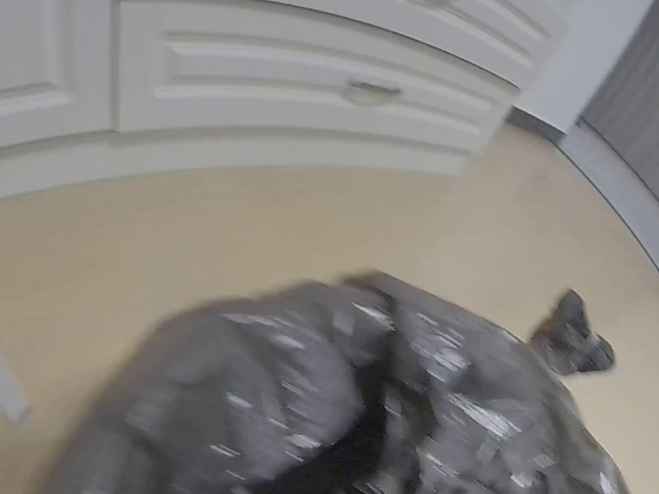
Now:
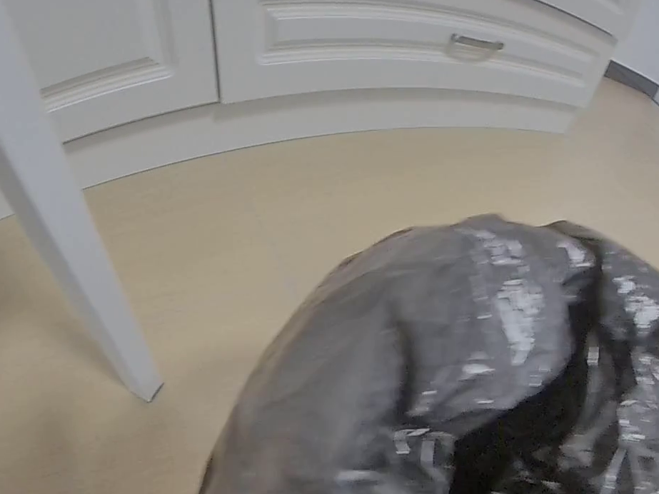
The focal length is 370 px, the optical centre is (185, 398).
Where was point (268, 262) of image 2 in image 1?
[143, 289]
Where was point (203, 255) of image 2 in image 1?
[81, 279]
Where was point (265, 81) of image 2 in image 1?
[160, 112]
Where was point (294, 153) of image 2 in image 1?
[184, 183]
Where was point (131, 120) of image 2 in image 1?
[26, 140]
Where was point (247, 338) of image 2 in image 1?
[115, 362]
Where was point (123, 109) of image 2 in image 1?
[19, 129]
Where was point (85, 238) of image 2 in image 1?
out of view
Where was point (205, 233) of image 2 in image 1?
[86, 258]
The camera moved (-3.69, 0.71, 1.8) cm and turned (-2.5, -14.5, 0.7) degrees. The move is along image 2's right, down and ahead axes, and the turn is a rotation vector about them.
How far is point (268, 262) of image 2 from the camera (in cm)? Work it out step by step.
Same point in image 1: (143, 289)
Lens distortion: too large to triangulate
Estimated depth ~ 39.3 cm
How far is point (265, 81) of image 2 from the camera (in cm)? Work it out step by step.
Same point in image 1: (160, 112)
Lens distortion: too large to triangulate
Estimated depth ~ 38.0 cm
